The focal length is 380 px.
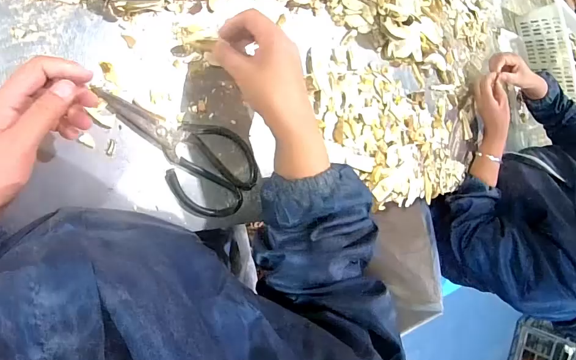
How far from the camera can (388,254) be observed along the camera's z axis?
87.9 centimetres

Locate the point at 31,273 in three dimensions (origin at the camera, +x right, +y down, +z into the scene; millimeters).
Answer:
(-133, 47, 159)

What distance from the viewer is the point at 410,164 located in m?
0.590

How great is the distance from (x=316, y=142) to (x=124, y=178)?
7.75 inches

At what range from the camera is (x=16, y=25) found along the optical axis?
0.284 m

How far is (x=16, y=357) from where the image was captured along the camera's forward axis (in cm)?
13.2

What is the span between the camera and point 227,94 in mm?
419

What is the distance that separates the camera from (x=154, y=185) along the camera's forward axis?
0.376 meters

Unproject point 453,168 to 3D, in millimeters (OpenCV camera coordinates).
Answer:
(324, -33, 680)

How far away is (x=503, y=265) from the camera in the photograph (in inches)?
23.43

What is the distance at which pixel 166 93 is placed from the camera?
0.380 m

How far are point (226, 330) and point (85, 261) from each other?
96 mm

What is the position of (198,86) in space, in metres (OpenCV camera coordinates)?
(-0.094, -0.105, 0.399)

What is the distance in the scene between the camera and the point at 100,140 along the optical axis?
0.341 m
